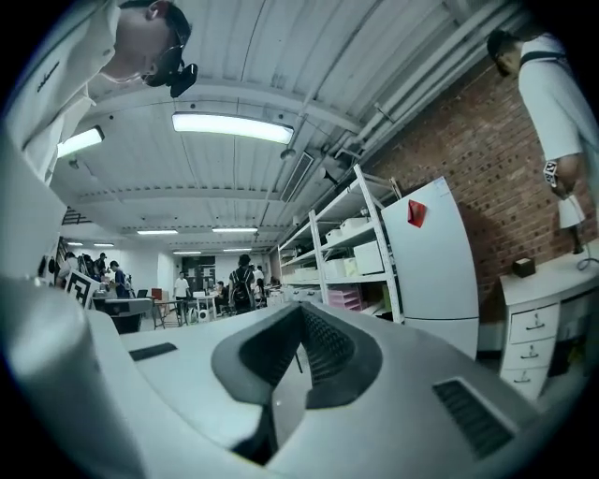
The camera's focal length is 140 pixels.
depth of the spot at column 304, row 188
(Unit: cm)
243.7 cm
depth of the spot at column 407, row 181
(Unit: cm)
133.1 cm
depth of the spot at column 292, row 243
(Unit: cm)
310.2 cm
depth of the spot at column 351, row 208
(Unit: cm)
172.1 cm
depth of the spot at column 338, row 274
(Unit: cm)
152.5 cm
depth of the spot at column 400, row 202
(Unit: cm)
89.0 cm
